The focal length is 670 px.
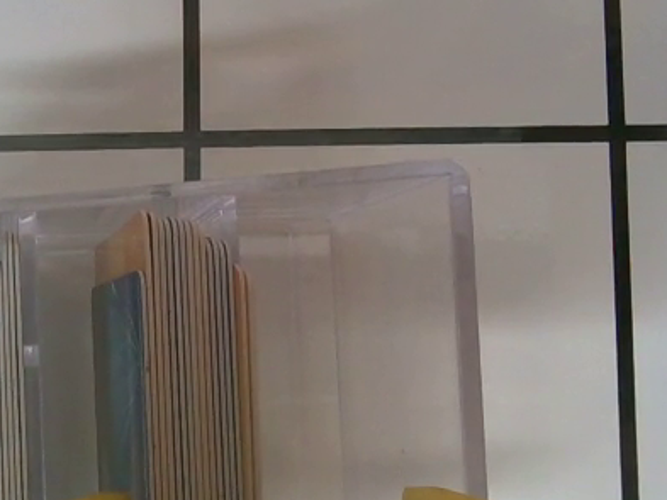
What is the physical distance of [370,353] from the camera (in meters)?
0.16

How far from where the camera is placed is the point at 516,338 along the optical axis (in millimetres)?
160

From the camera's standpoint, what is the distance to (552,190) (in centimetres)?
16.4

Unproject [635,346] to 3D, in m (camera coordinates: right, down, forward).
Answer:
(0.069, 0.023, 0.163)

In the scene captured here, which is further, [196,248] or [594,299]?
[594,299]

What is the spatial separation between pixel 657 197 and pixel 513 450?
0.07m

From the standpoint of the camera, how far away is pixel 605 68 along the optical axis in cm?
16.7

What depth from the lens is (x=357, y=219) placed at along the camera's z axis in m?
0.16

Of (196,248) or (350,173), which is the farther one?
(350,173)

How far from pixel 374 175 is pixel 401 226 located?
0.01 m

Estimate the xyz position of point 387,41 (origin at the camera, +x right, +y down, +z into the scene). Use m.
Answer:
(0.012, -0.049, 0.163)

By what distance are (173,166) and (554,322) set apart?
0.314 feet

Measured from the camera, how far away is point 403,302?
158mm

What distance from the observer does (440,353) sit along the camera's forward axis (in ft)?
0.52

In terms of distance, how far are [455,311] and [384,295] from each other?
1.7 cm

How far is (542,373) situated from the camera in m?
0.16

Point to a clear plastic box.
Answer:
(423,339)
